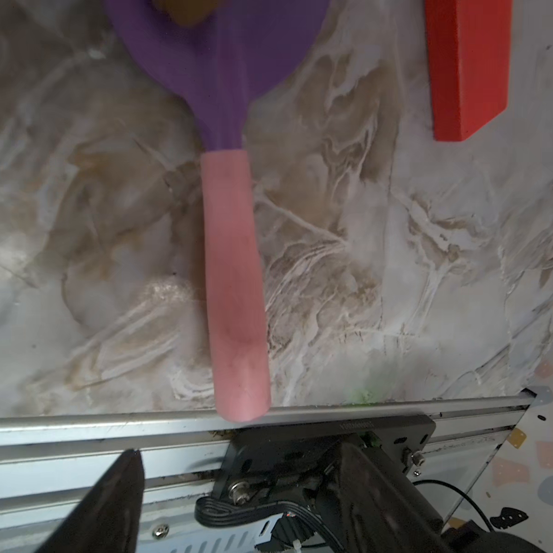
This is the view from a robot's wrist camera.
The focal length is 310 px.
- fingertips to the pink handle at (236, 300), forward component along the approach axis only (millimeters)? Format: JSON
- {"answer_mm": 40}
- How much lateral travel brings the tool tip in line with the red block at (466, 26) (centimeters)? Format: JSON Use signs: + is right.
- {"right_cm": 8.8}
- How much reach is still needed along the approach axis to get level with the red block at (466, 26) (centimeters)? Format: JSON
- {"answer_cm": 8.9}
